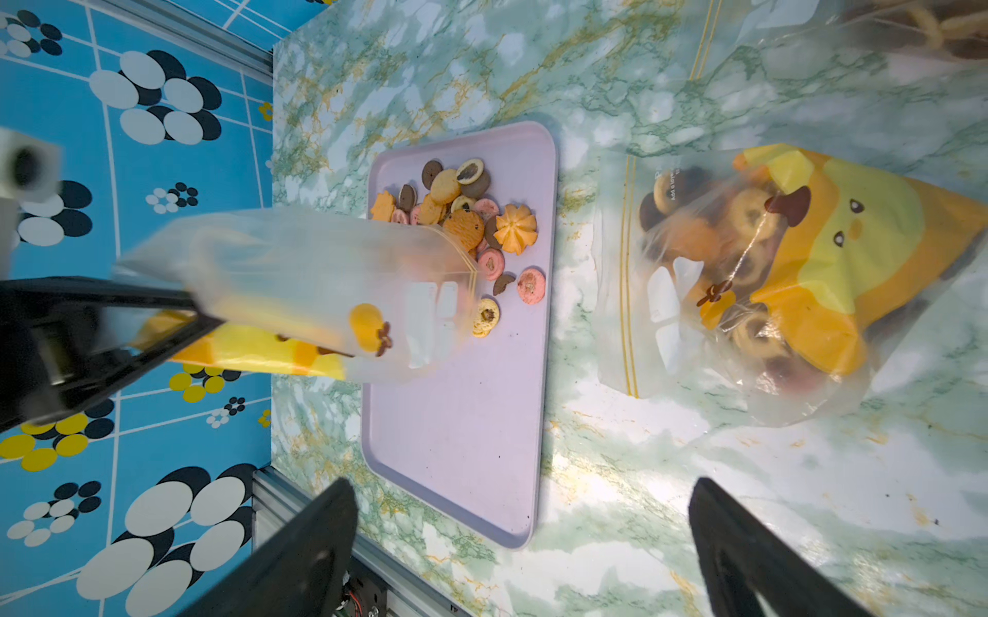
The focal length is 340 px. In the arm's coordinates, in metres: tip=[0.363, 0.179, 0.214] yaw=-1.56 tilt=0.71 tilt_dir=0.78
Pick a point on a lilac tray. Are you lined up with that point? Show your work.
Lilac tray: at (451, 429)
Going straight down, the gripper lands at: (649, 378)
Gap right in the picture ≈ -0.204 m
Gap up in the picture ≈ -0.074 m
Picture right, in the arm's axes = (cos(yaw), sin(yaw)) = (cos(-1.56), sin(-1.56)) = (0.011, -1.000)
Picture up, in the arm's axes = (-sin(yaw), cos(yaw)) = (1.000, 0.011)
Move = gap right × picture right + gap up × picture up = -0.204 × (0.011, -1.000) + (-0.074) × (1.000, 0.011) = (-0.076, 0.203) m
Goal = tip + move = (0.363, 0.179) + (-0.076, 0.203) = (0.287, 0.382) m
Length of the move = √((-0.076)² + 0.203²) = 0.217 m
Lined up (within 0.02 m)? 0.217 ≥ 0.02, so no
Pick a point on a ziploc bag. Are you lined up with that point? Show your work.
Ziploc bag: at (777, 258)
Going straight down, the gripper lands at: (649, 378)
Gap right in the picture ≈ 0.075 m
Gap up in the picture ≈ 0.076 m
Picture right, in the arm's axes = (cos(yaw), sin(yaw)) = (cos(-1.56), sin(-1.56)) = (0.011, -1.000)
Picture up, in the arm's axes = (-sin(yaw), cos(yaw)) = (1.000, 0.011)
Move = gap right × picture right + gap up × picture up = 0.075 × (0.011, -1.000) + 0.076 × (1.000, 0.011) = (0.077, -0.074) m
Goal = tip + move = (0.363, 0.179) + (0.077, -0.074) = (0.440, 0.105) m
Length of the move = √(0.077² + (-0.074)²) = 0.107 m
Lined up (within 0.02 m)? 0.107 ≥ 0.02, so no
